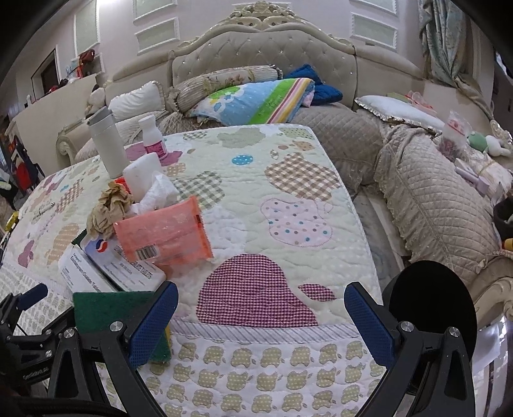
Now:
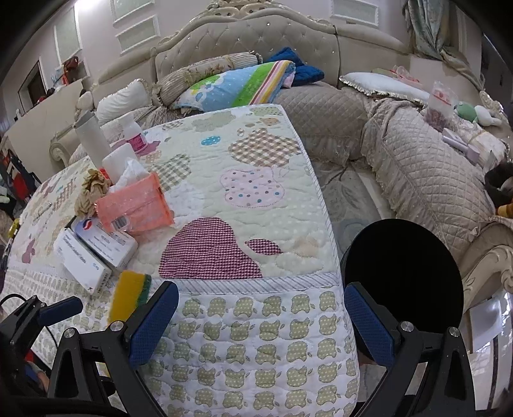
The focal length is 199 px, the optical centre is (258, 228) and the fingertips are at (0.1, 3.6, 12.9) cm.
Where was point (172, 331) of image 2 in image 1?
[219, 382]
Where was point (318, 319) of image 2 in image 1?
[369, 363]
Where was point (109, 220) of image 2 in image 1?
[133, 247]
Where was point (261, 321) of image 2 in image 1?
[318, 369]
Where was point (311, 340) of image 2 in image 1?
[363, 382]
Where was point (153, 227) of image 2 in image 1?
[189, 261]
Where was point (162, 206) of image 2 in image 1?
[200, 237]
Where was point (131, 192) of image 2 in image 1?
[165, 218]
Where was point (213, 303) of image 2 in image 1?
[267, 354]
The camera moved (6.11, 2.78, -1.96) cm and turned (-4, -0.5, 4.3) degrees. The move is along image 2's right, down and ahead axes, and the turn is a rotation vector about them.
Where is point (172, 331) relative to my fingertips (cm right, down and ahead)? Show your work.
Same point in image 1: (219, 382)
Lens distortion: too large to triangulate
Depth by eye: about 16.3 cm
Right of the camera: about -8.4 cm
Down from the camera: about 10.2 cm
From the fingertips = (right, down, depth) - fingertips = (-8.4, 10.2, 16.3) - (0.1, 3.6, 12.9) = (-8.5, 6.6, 3.4) cm
Between the fingers? no
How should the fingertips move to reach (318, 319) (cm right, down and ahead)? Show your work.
Same point in image 1: (369, 363)
Lens distortion: too large to triangulate
Depth by eye: about 16.0 cm
Right of the camera: about 5.4 cm
Down from the camera: about 8.2 cm
From the fingertips = (right, down, depth) - fingertips = (5.4, 8.2, 16.0) - (0.1, 3.6, 12.9) = (5.3, 4.6, 3.1) cm
Between the fingers? no
